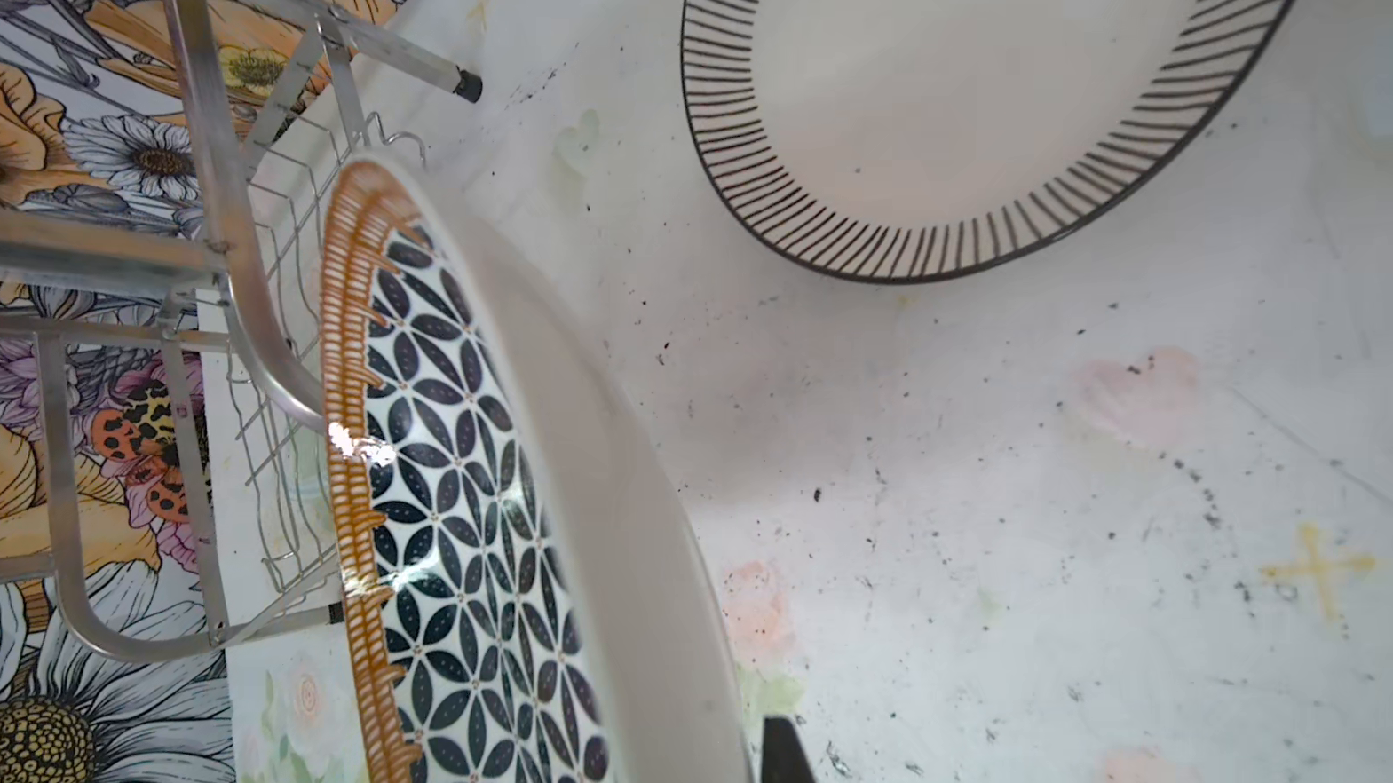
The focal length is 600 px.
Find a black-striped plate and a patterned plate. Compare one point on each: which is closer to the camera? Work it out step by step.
Black-striped plate: at (972, 30), depth ≈ 22.7 cm
Patterned plate: at (486, 740), depth ≈ 18.5 cm
Comparison: 18.5 < 22.7
Closer: patterned plate
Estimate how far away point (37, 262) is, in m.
0.19
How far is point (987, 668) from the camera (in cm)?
22.6
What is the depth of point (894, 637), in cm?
24.5
